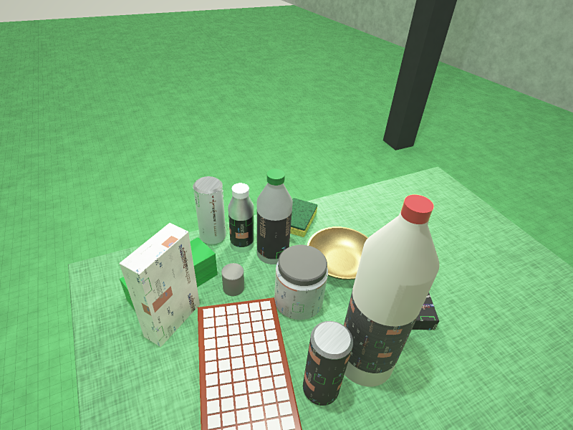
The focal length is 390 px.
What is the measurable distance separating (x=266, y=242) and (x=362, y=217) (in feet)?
0.856

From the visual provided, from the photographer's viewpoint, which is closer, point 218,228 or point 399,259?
point 399,259

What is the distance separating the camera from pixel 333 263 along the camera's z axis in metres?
0.749

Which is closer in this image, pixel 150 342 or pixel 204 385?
pixel 204 385

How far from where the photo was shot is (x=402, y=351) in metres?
0.617

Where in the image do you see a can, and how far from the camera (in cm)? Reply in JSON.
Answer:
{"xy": [210, 209], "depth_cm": 71.3}

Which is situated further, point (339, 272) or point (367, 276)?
point (339, 272)

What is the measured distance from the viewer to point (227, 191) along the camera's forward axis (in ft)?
6.286

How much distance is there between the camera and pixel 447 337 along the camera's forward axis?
0.641m

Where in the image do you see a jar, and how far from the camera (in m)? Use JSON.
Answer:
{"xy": [300, 282], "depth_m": 0.588}

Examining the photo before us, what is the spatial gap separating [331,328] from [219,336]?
203 mm

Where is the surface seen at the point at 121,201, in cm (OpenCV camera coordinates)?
(-77.5, -6.6, 182.1)

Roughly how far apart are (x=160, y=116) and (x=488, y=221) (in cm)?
214.1

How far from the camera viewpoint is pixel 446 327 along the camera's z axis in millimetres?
655

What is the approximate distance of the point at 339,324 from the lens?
0.493m

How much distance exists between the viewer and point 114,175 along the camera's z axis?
1968 millimetres

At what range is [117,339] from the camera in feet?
1.996

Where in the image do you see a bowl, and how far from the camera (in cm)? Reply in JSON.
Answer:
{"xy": [339, 250], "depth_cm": 77.6}

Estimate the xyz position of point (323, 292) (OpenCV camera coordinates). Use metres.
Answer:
(0.060, 0.127, 0.632)

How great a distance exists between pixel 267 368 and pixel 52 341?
1029mm
